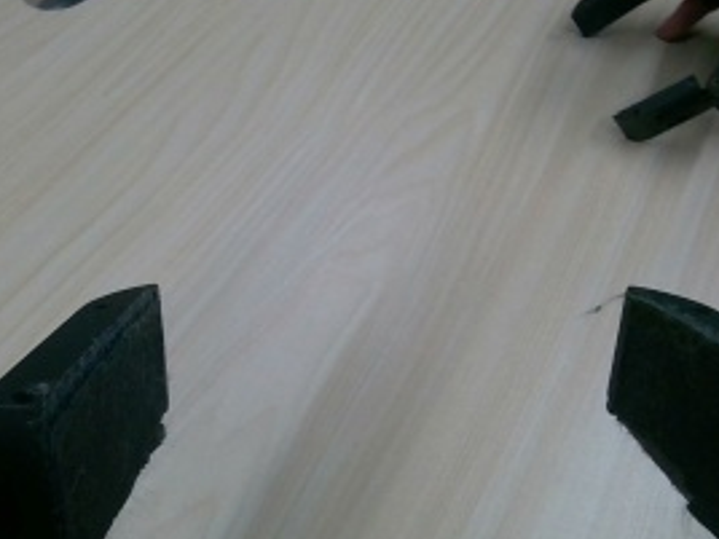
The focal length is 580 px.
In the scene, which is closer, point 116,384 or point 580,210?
point 116,384

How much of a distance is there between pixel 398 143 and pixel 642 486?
198 millimetres

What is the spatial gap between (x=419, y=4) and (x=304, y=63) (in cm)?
9.0

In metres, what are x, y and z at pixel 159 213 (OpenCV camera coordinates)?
(-0.100, -0.028, 0.289)

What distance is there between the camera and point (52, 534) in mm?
64

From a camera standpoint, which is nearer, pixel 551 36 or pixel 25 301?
pixel 25 301

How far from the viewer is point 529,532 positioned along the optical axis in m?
0.22

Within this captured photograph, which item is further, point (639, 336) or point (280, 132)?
point (280, 132)

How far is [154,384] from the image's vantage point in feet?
0.29

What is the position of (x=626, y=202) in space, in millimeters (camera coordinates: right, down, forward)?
(136, -34, 303)

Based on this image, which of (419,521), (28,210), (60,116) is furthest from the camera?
(60,116)

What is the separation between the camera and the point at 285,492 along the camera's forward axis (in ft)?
0.74

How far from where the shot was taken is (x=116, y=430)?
0.08 meters

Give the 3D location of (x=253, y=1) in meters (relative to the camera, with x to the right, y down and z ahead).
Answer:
(-0.068, -0.172, 0.373)

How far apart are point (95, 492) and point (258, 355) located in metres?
0.18

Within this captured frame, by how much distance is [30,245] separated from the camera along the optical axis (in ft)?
0.91

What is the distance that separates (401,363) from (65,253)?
0.17m

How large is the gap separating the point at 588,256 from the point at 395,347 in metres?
0.11

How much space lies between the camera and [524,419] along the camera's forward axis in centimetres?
24.4

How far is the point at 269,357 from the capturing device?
0.830 ft

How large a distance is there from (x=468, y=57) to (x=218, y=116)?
15.2 centimetres

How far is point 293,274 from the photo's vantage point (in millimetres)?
274

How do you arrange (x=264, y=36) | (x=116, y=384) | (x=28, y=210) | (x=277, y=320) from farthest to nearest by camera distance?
(x=264, y=36), (x=28, y=210), (x=277, y=320), (x=116, y=384)
